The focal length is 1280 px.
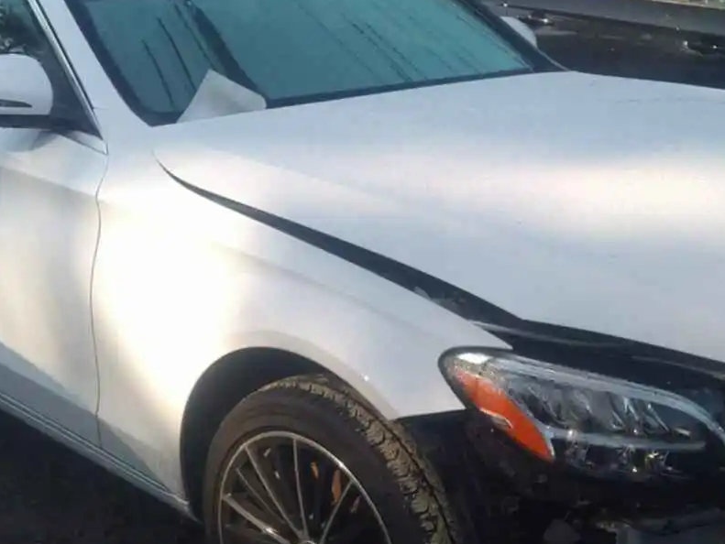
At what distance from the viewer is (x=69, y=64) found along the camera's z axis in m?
3.18

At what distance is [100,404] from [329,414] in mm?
841

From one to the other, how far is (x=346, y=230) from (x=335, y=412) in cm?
37

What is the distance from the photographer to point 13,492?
12.6ft

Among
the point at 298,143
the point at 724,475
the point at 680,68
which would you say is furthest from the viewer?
the point at 680,68

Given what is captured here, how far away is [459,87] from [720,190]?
1015 mm

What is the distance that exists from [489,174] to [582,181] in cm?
20

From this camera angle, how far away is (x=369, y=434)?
8.03ft

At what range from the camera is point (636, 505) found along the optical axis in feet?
7.22

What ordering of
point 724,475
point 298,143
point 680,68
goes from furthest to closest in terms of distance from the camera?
1. point 680,68
2. point 298,143
3. point 724,475

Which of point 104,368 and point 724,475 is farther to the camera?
point 104,368

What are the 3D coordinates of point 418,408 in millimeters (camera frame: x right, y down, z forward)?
(104, 253, 2368)

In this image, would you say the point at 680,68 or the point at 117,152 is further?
the point at 680,68

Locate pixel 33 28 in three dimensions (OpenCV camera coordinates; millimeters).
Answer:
(-849, -627, 3344)

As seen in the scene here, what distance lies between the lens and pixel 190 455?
9.58ft

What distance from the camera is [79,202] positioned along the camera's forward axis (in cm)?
305

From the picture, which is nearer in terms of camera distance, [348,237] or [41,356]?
[348,237]

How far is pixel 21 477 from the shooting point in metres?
3.93

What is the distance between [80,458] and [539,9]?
4.14 meters

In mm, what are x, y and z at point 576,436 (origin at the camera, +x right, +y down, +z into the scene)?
(374, 287, 2224)

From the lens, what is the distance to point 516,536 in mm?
2312

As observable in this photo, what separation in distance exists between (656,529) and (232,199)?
1.15 metres
